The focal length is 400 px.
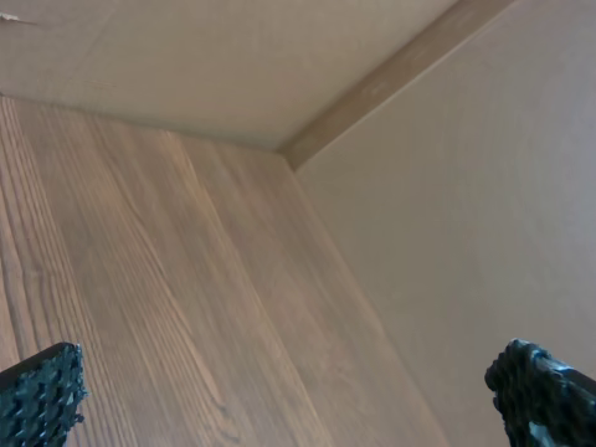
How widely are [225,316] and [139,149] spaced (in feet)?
0.967

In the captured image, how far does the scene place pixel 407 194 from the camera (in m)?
0.910

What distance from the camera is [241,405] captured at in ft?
1.642

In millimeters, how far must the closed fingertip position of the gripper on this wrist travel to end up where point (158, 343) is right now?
411

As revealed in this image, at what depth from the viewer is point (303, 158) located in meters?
1.030

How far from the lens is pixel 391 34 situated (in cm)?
85.6

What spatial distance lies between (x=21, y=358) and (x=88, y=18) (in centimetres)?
38.3

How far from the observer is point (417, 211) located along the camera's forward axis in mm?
900

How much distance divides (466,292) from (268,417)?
521 mm

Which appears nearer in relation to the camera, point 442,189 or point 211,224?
point 211,224

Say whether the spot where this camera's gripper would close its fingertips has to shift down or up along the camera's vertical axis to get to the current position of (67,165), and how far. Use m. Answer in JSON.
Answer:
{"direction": "up", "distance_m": 0.108}

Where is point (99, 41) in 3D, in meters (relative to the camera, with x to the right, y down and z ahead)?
(-0.253, -0.232, 0.498)

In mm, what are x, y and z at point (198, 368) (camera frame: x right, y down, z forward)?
(-122, 175, 482)

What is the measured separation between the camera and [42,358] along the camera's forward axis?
79 mm

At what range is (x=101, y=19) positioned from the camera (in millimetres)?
472

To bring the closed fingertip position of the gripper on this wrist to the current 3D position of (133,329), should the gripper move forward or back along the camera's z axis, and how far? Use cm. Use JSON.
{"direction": "forward", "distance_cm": 35.0}

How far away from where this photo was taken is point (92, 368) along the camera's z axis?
1.268 ft

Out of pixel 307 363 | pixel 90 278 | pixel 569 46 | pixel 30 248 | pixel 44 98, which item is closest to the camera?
pixel 30 248

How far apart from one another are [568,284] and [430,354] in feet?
0.980

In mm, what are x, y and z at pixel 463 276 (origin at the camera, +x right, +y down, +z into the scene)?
(344, 110, 856)

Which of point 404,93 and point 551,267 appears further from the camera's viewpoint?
point 404,93

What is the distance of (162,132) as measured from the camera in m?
0.702

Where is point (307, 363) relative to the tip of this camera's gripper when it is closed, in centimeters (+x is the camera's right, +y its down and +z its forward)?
(2.0, 19.0, 55.4)

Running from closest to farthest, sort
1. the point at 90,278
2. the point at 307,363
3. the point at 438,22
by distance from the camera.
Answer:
the point at 90,278
the point at 307,363
the point at 438,22

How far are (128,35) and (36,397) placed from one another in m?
0.546

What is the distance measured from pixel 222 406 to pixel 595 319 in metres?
0.689

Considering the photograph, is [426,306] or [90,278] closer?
[90,278]
